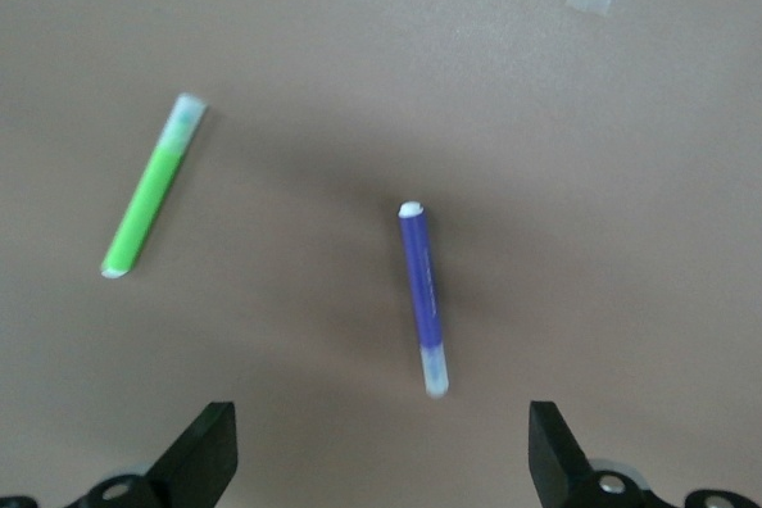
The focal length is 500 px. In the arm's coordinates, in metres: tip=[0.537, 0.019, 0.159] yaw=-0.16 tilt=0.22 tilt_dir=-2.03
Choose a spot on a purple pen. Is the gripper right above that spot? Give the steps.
Purple pen: at (412, 213)
Spot straight below the gripper: (413, 251)
Gap right in the image ≈ 0.000 m
Gap up in the image ≈ 0.024 m
Image right, in the arm's axes = (cos(yaw), sin(yaw)) = (cos(-0.16), sin(-0.16)) = (0.987, -0.159)
Image up, in the arm's axes = (-sin(yaw), cos(yaw)) = (0.159, 0.987)
Move = gap right × image right + gap up × image up = 0.000 × (0.987, -0.159) + 0.024 × (0.159, 0.987) = (0.004, 0.024) m
Target = tip + move = (0.537, 0.019) + (0.004, 0.024) = (0.541, 0.043) m
Length of the move = √(0.004² + 0.024²) = 0.024 m
Lined up (within 0.02 m)? 0.024 ≥ 0.02, so no
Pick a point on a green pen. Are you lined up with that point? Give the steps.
Green pen: at (189, 109)
Spot straight below the gripper: (413, 251)
Gap right in the image ≈ -0.136 m
Gap up in the image ≈ 0.089 m
Image right, in the arm's axes = (cos(yaw), sin(yaw)) = (cos(-0.16), sin(-0.16)) = (0.987, -0.159)
Image up, in the arm's axes = (-sin(yaw), cos(yaw)) = (0.159, 0.987)
Move = gap right × image right + gap up × image up = -0.136 × (0.987, -0.159) + 0.089 × (0.159, 0.987) = (-0.120, 0.109) m
Target = tip + move = (0.537, 0.019) + (-0.120, 0.109) = (0.417, 0.128) m
Length of the move = √((-0.120)² + 0.109²) = 0.162 m
Lined up (within 0.02 m)? 0.162 ≥ 0.02, so no
